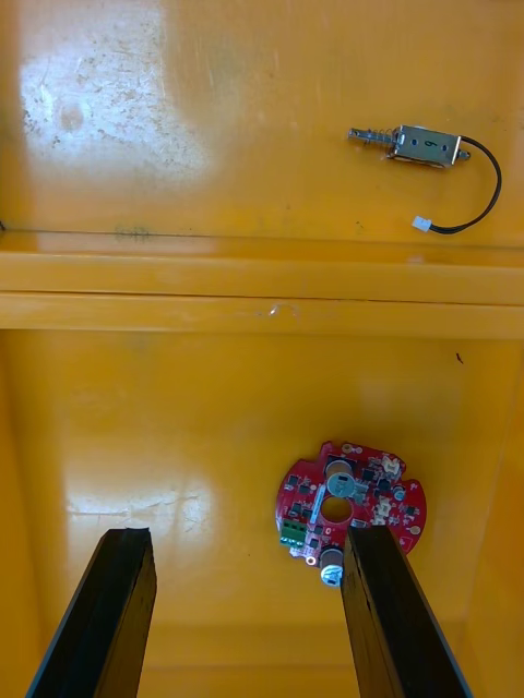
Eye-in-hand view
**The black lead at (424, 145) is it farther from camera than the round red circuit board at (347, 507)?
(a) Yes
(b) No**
(b)

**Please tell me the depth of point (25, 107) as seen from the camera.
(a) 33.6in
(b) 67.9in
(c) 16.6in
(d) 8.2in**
(d)

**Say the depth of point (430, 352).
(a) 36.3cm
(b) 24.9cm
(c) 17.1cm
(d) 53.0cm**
(b)

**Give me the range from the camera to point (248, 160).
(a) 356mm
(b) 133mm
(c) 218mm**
(c)

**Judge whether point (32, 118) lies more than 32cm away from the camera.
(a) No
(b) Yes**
(a)

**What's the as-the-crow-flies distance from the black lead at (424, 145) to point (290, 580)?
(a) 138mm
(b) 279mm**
(b)

